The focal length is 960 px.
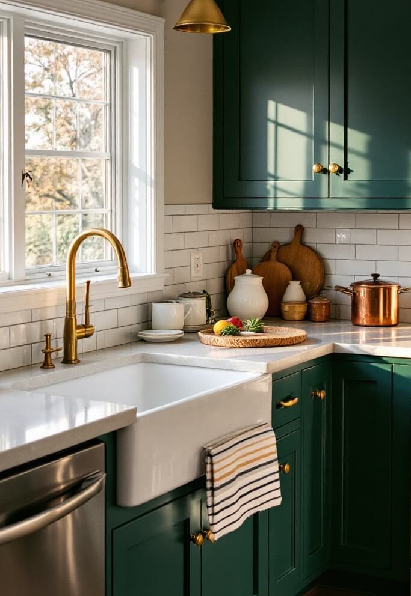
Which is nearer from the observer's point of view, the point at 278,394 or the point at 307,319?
the point at 278,394

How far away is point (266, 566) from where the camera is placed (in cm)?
339

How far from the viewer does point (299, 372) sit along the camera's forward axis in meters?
3.56

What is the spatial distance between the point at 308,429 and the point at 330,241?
1.12 meters

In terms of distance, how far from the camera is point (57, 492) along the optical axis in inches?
90.2

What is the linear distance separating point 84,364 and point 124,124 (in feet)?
3.63

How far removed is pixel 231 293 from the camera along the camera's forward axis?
423 centimetres

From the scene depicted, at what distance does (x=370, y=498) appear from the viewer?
3.82 metres

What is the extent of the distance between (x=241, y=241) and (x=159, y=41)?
109 cm

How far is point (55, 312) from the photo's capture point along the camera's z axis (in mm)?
3342

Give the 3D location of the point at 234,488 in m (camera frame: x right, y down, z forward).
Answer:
(0.09, 0.58, 2.96)

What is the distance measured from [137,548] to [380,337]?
161 centimetres

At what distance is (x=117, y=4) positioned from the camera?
3.59 metres

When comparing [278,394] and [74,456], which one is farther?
[278,394]

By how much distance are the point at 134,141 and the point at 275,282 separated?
1062mm

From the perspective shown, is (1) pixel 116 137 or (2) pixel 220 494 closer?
(2) pixel 220 494

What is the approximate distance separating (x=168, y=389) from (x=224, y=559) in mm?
670

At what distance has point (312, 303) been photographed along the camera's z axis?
14.2ft

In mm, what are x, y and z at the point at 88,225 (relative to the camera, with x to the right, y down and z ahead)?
(-456, -285, 3736)

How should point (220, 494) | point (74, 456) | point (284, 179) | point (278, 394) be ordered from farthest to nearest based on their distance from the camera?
point (284, 179) > point (278, 394) > point (220, 494) > point (74, 456)

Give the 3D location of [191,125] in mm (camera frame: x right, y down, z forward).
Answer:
(-62, -750, 4147)

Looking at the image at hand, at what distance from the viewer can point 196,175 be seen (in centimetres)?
421

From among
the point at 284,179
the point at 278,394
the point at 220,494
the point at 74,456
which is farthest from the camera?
the point at 284,179
